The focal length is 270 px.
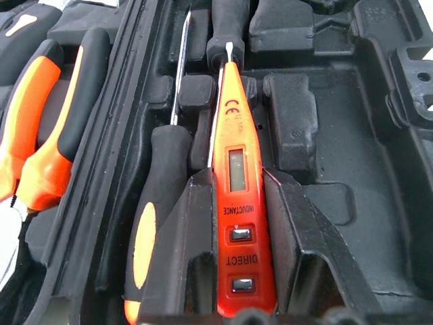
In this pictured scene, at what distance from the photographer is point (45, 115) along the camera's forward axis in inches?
5.44

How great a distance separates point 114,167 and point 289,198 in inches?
2.86

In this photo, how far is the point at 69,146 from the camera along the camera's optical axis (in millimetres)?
119

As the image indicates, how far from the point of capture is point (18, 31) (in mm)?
163

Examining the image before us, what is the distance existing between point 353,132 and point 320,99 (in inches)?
0.97

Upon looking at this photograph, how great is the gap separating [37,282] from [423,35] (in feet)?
0.654

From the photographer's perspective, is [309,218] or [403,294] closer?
[309,218]

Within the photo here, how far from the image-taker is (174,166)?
0.114 metres

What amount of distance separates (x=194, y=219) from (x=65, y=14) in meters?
0.177

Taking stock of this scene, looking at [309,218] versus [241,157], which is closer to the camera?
[309,218]

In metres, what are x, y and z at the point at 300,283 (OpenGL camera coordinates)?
(0.020, -0.028, -0.062)

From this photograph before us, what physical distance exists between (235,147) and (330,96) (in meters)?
0.073

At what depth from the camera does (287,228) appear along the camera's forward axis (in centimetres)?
6.6

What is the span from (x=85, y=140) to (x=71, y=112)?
0.71 inches

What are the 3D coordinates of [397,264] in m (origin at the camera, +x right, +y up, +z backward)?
(0.070, -0.039, -0.101)

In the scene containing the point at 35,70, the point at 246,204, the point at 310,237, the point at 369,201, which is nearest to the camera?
the point at 310,237

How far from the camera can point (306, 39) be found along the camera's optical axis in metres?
0.141

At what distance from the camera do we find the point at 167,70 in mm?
149

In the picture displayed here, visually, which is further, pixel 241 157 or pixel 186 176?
pixel 186 176

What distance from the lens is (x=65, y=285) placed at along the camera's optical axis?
3.70 inches

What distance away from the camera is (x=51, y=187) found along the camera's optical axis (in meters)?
0.112

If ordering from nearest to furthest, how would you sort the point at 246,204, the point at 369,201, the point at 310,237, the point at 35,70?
the point at 310,237 < the point at 246,204 < the point at 369,201 < the point at 35,70

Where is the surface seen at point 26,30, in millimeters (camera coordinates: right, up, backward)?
(-116, 82, -163)
